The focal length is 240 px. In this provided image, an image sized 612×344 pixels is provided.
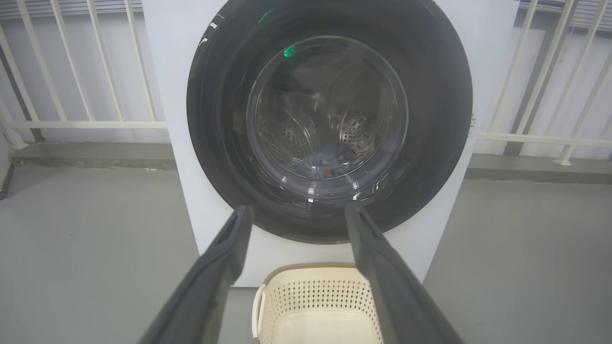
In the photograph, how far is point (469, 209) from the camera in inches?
38.07

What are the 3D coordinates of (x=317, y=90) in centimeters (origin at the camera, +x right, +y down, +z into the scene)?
(2.2, -14.1, 43.4)

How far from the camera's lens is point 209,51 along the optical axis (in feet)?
1.12

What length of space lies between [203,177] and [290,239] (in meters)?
0.21

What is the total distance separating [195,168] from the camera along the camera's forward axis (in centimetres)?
44.9

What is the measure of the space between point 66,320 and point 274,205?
1.873 ft

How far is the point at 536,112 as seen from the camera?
3.446ft

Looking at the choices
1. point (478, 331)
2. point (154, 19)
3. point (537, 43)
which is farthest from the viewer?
point (537, 43)

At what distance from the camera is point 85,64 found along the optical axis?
100.4 cm

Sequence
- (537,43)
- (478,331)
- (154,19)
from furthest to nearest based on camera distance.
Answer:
(537,43), (478,331), (154,19)

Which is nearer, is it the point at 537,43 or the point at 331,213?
the point at 331,213

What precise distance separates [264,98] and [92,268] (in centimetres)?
71.1

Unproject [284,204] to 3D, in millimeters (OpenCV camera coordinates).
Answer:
(-42, 75, 459)

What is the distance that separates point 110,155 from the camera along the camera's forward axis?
112.4cm

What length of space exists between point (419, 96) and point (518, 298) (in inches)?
24.78

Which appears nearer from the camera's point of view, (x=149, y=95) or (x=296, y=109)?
(x=296, y=109)

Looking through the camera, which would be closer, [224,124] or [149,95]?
[224,124]

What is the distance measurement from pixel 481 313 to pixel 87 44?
1.71 meters

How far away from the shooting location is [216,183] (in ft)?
1.41

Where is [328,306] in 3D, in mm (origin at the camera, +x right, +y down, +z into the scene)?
(54, 336, 551)

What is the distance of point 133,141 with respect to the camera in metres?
1.20

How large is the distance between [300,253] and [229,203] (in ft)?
0.68

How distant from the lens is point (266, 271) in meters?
0.56
